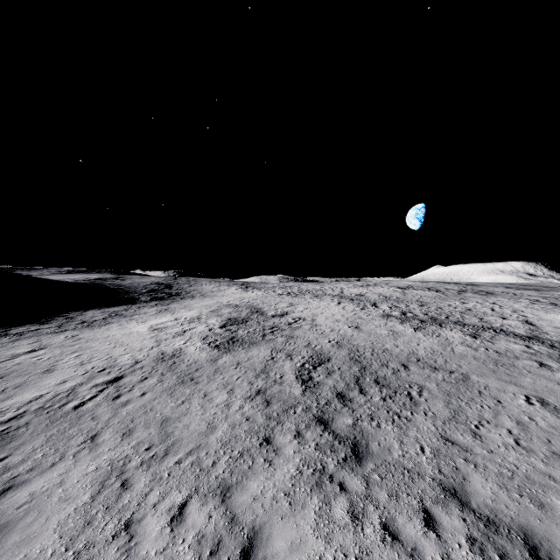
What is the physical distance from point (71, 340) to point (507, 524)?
26221mm

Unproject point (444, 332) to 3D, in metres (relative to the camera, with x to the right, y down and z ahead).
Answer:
(12.32, 3.89, 20.92)

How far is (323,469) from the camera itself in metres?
7.93

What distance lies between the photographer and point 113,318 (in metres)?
31.8

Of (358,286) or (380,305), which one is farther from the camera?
(358,286)

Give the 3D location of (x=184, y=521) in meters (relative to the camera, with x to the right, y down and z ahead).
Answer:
(-2.21, 5.58, 6.46)

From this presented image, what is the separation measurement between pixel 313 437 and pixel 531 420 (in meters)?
7.78

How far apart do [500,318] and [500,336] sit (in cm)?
669

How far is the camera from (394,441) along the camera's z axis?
29.6ft

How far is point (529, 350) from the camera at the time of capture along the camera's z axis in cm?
1650

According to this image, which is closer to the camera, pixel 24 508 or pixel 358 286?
pixel 24 508

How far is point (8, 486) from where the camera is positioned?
7.52 meters

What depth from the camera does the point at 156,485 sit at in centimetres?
747

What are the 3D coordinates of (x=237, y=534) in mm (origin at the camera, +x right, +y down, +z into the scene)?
(-935, 5603, 6172)

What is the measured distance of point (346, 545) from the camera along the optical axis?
19.3ft

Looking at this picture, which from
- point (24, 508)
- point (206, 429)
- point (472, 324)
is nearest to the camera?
point (24, 508)

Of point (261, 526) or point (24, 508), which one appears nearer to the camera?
point (261, 526)

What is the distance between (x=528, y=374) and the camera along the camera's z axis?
1334 cm

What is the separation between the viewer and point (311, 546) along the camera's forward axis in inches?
232

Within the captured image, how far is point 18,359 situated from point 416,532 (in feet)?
72.4

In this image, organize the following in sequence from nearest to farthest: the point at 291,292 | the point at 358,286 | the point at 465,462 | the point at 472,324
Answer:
1. the point at 465,462
2. the point at 472,324
3. the point at 291,292
4. the point at 358,286

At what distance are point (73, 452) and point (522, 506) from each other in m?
12.4

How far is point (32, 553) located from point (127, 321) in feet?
86.8
